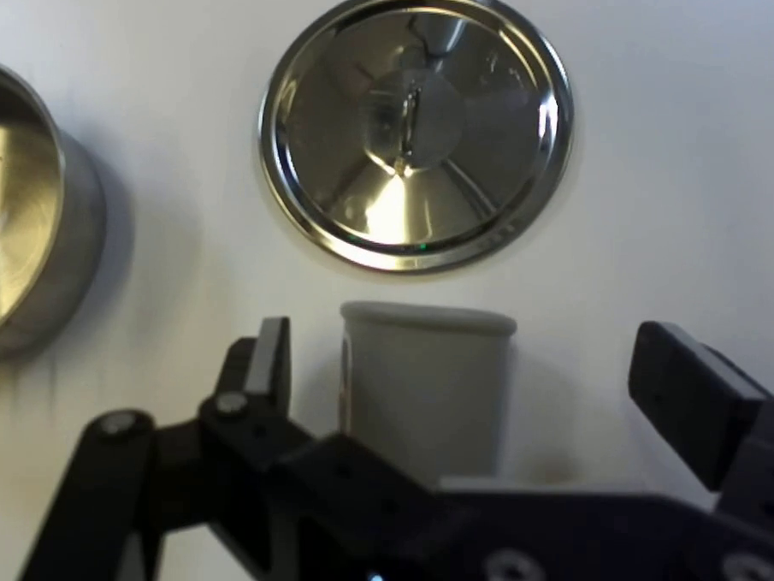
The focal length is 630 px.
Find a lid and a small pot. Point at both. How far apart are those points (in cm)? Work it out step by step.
Lid: at (443, 145), depth ≈ 19.9 cm
Small pot: at (84, 230), depth ≈ 19.8 cm
Difference across the image ≈ 11.7 cm
Depth difference = 19.9 − 19.8 = 0.1 cm
Total distance = √(difference across the image² + depth difference²) = √(11.7² + 0.1²) = 11.7 cm
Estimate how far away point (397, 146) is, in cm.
20.2
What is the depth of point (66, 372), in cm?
21.0
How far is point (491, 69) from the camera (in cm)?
20.1
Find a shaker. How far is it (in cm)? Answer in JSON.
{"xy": [427, 385], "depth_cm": 15.0}
